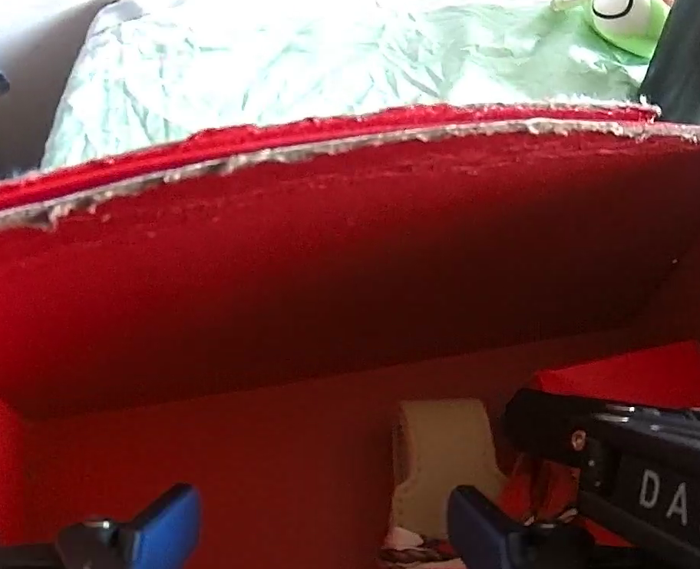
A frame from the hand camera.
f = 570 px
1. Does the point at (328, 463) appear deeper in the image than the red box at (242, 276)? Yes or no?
yes
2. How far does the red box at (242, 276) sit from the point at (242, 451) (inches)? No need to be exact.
Approximately 3 inches.
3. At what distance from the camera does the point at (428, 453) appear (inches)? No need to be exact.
Roughly 7 inches.
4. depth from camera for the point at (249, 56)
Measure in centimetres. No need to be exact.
Looks like 37 centimetres.
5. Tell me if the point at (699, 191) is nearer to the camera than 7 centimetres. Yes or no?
no
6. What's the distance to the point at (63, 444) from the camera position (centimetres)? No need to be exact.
Depth: 21 centimetres.
